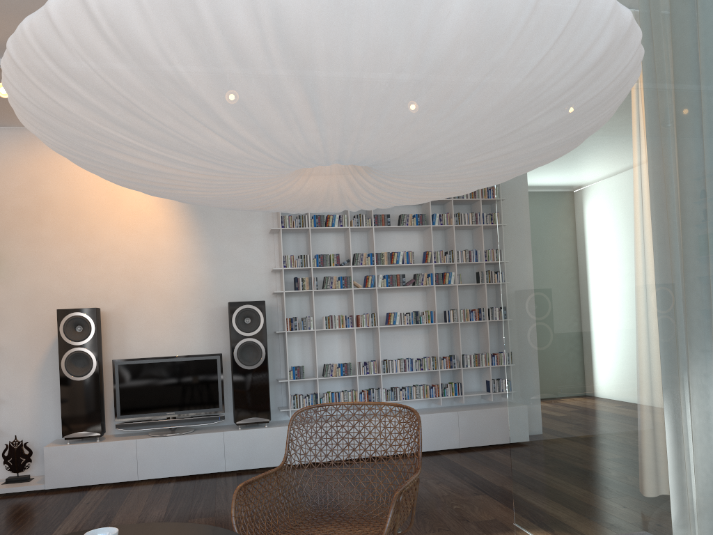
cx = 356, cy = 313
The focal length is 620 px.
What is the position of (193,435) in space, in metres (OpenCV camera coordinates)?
(-1.25, 0.93, 4.70)

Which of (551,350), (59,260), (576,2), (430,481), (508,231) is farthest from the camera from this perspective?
(59,260)

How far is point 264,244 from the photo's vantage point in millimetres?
5219

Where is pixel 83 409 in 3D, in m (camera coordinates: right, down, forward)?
(-2.02, 0.71, 4.57)

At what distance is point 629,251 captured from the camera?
2237 mm

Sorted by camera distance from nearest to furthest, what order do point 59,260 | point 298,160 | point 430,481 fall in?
point 298,160
point 430,481
point 59,260

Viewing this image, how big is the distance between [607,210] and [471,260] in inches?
120

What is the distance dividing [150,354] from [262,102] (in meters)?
4.26

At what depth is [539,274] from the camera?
9.42 feet

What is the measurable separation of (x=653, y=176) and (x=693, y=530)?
3.85 ft

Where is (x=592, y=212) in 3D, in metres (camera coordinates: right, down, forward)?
(0.94, -0.40, 2.44)

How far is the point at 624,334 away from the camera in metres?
2.28

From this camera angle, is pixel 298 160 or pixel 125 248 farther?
pixel 125 248

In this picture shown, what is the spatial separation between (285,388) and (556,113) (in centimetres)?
420

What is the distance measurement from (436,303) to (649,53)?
3.54m

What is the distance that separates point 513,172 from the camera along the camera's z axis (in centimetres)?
164

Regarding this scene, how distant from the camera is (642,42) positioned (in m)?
2.12

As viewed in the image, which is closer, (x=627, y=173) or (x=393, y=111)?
(x=393, y=111)

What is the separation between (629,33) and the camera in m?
1.15

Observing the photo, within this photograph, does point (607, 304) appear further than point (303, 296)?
No

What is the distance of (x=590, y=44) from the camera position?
1.09m

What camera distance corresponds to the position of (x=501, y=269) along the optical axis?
3.25 metres

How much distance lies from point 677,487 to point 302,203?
5.07ft
